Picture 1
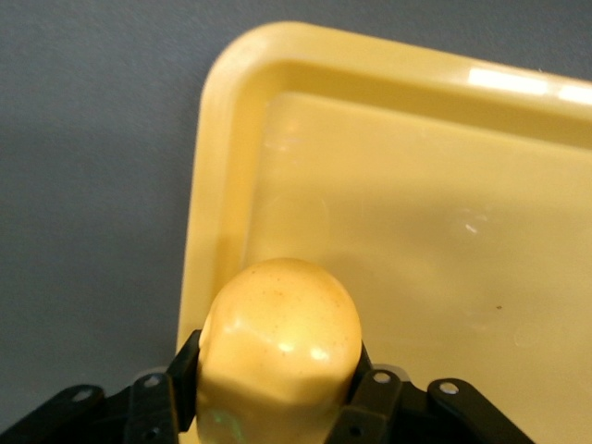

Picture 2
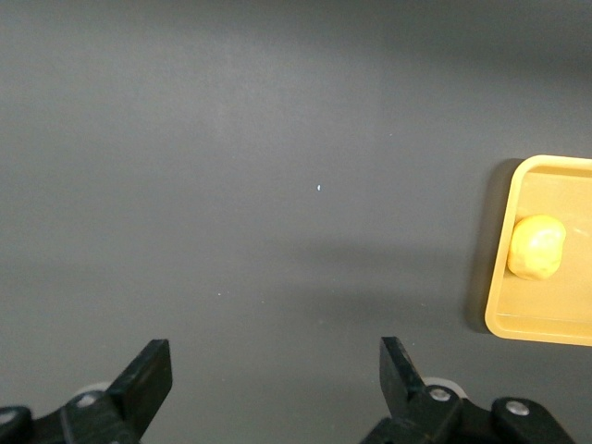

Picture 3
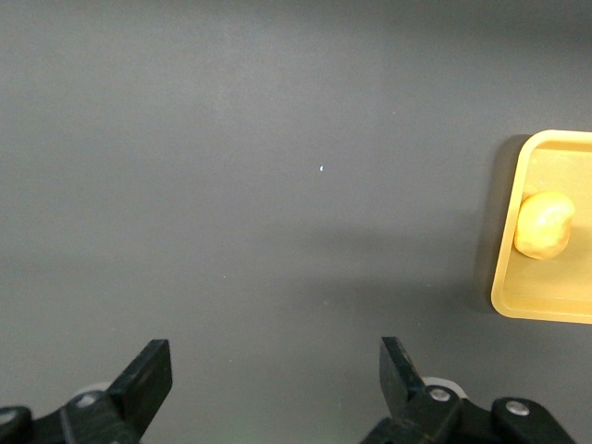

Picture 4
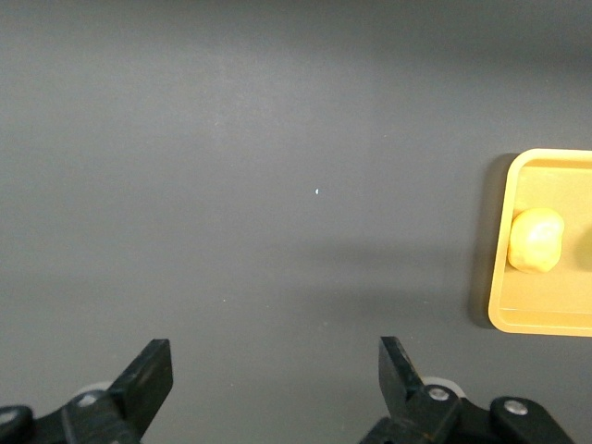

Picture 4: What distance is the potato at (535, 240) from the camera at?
The potato at (535, 240) sits about 47.3 cm away.

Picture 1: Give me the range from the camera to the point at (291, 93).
It's about 17.3 cm away.

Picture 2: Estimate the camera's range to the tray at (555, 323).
Around 53.6 cm.

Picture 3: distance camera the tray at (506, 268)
About 52.3 cm from the camera.

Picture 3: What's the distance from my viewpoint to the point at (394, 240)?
Depth: 52.7 cm.

